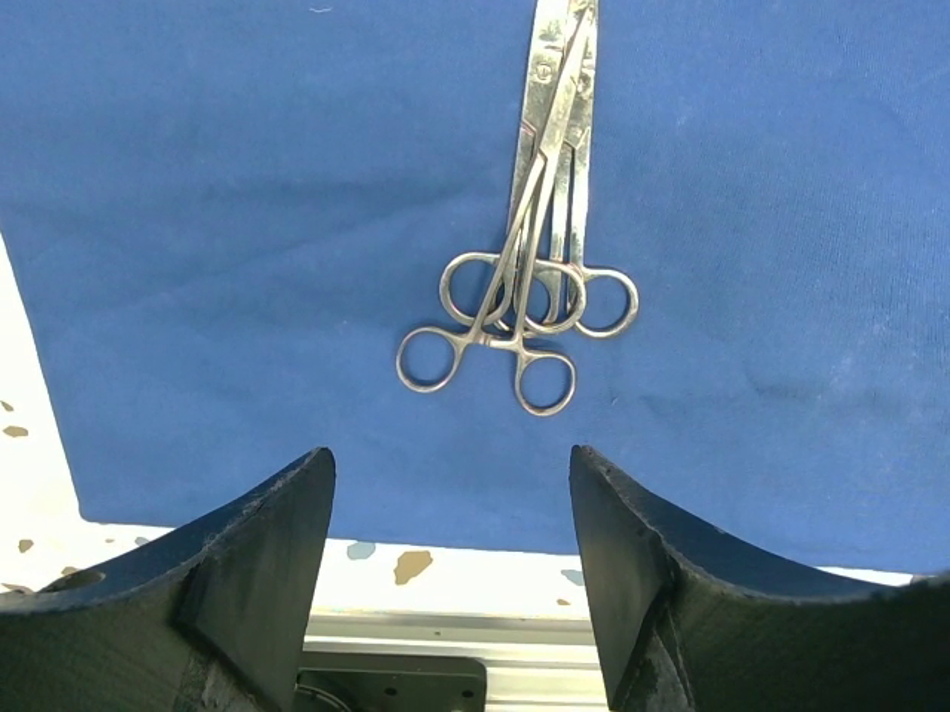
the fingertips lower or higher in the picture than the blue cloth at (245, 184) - lower
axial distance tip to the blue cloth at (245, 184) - 3.9in
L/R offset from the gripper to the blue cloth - left: 2.9in
